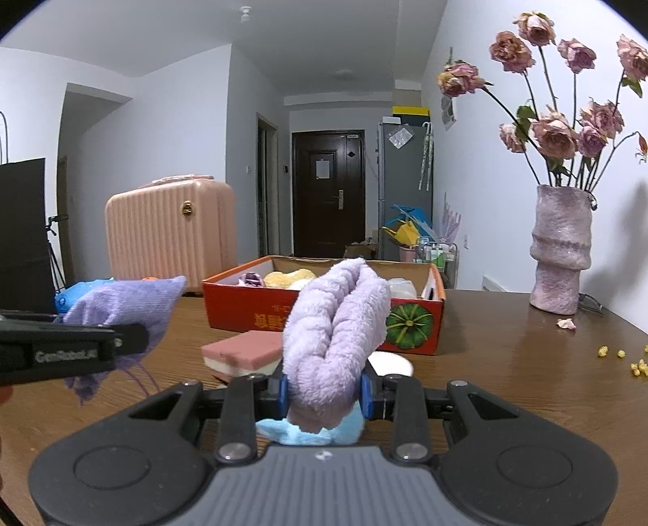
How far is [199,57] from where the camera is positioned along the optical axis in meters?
2.270

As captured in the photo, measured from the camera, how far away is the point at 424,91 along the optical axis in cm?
279.9

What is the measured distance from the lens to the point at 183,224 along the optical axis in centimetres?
53.9

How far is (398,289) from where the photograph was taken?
0.445 m

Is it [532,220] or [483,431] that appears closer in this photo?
[483,431]

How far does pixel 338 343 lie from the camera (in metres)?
0.122

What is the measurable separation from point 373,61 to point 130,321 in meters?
3.913

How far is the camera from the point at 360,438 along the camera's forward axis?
219mm

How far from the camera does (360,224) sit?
4768mm

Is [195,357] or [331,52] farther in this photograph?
[331,52]

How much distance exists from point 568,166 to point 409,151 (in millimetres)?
2384

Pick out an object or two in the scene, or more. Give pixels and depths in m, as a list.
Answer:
- purple cloth [122,303]: 0.161 m
- folded lilac fluffy towel [339,320]: 0.135 m

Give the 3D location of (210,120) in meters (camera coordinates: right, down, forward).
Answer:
(-1.131, -1.700, 2.475)

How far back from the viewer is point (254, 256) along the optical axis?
11.775 feet

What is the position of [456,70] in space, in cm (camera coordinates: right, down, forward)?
(18.4, -31.0, 30.7)

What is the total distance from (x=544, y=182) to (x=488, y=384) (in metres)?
0.903

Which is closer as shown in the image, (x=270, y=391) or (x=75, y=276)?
(x=270, y=391)

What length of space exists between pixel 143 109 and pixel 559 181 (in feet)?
12.376
